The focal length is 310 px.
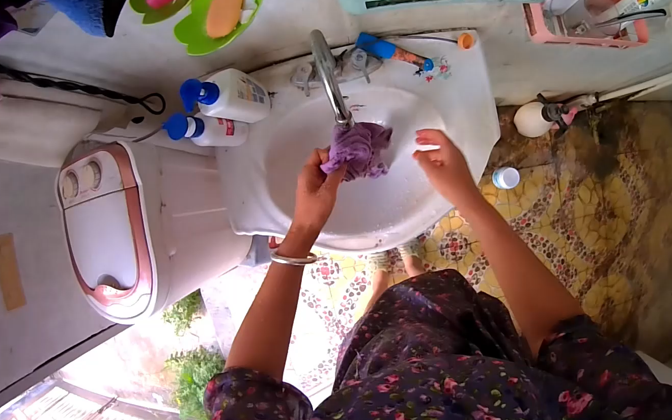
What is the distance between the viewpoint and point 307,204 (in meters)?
0.429

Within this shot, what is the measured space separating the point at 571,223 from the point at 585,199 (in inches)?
6.37

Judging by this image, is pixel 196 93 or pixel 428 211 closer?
pixel 196 93

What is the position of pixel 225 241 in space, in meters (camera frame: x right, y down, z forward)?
(-0.270, 0.073, 0.725)

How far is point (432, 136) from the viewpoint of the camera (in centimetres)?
46.5

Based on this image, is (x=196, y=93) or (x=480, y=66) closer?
(x=196, y=93)

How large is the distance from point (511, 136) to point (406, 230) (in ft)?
3.341

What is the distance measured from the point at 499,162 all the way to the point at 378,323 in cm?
97.2

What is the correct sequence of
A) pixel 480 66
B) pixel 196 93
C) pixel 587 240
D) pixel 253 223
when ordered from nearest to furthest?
pixel 196 93
pixel 480 66
pixel 253 223
pixel 587 240

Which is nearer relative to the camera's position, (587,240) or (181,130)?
(181,130)

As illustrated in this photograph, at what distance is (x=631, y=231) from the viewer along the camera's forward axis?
3.855 feet

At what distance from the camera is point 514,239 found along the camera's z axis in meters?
0.364

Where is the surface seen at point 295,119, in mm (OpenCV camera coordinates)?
(-88, -185, 627)

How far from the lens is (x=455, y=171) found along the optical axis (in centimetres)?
41.6

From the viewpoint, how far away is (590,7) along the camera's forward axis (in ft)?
1.075

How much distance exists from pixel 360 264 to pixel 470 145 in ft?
3.100

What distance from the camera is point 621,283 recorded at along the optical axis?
1.192 meters

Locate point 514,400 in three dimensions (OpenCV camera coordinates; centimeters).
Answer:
(14.8, 16.9, 20.4)

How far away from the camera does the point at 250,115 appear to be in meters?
0.552

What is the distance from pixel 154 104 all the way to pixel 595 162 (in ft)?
6.062

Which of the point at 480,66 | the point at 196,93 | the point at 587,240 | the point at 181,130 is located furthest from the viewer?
the point at 587,240

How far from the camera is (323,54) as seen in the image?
13.99 inches

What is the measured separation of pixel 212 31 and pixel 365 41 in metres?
0.320
